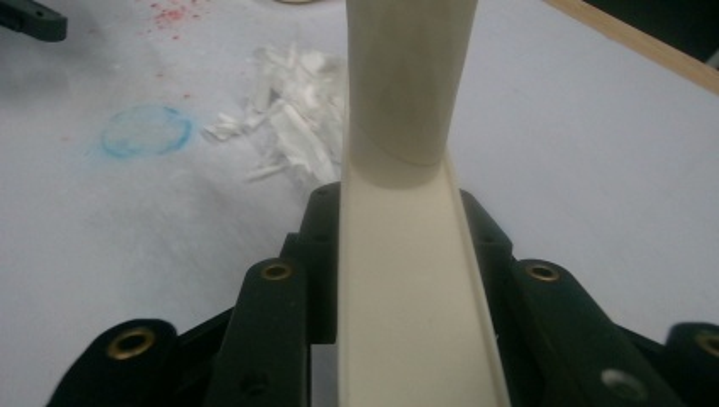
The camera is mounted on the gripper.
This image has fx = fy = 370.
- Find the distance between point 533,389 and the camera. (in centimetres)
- around 6.1 centimetres
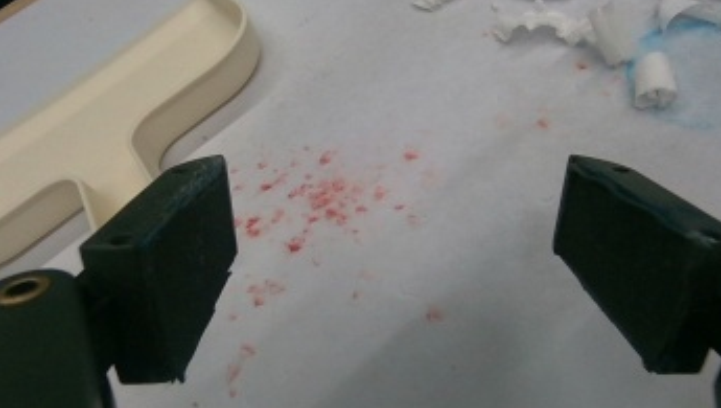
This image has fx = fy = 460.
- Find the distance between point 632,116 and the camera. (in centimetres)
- around 14.3 centimetres
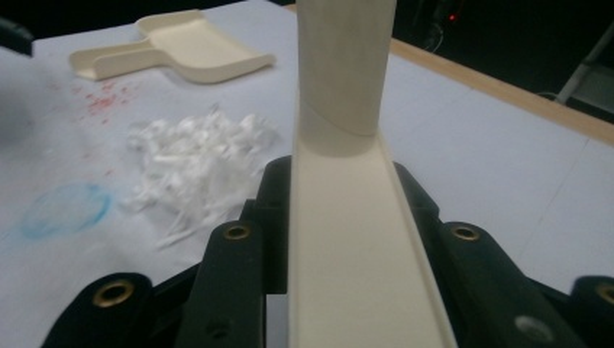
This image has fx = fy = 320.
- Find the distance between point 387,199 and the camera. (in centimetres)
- around 8.3 centimetres
